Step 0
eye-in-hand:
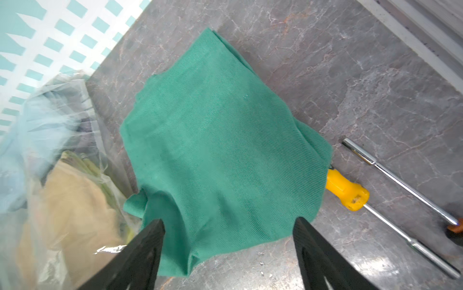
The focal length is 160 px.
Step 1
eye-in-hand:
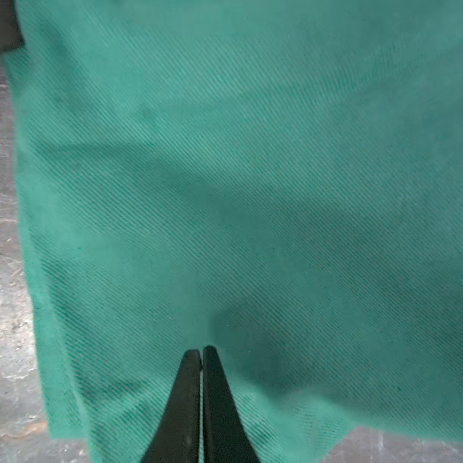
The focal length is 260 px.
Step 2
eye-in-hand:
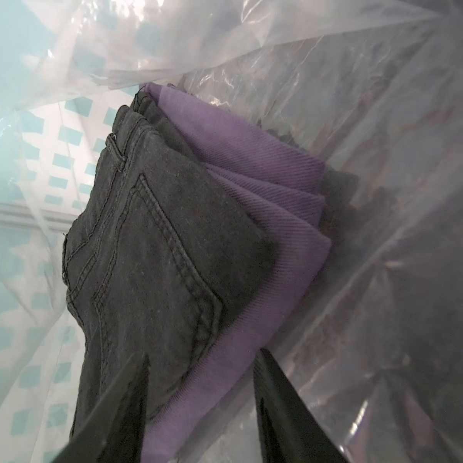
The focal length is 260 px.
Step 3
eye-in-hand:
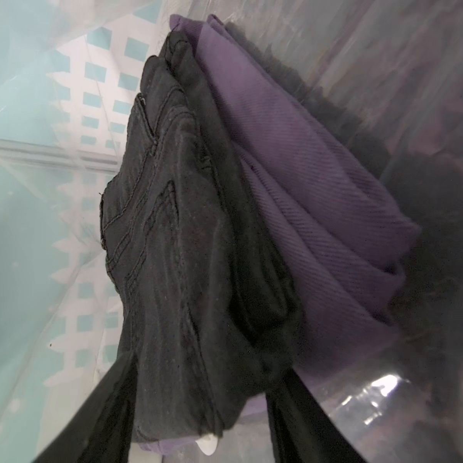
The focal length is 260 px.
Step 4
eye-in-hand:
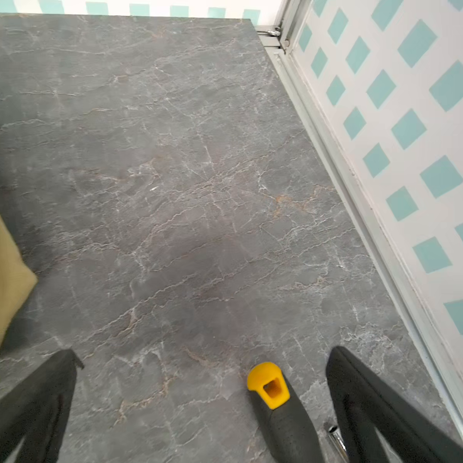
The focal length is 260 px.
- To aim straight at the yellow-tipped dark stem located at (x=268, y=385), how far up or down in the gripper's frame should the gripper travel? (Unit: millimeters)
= 80 down
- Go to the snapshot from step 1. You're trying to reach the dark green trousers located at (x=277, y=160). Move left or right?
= right
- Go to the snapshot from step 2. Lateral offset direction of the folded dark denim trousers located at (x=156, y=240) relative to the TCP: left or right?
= left
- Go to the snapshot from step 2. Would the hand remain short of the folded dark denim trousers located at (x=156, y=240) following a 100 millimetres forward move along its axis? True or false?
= False.
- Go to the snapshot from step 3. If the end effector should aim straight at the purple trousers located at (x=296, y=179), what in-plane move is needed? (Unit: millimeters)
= 40 right, then 55 up
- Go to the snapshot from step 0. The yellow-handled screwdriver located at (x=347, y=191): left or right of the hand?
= right
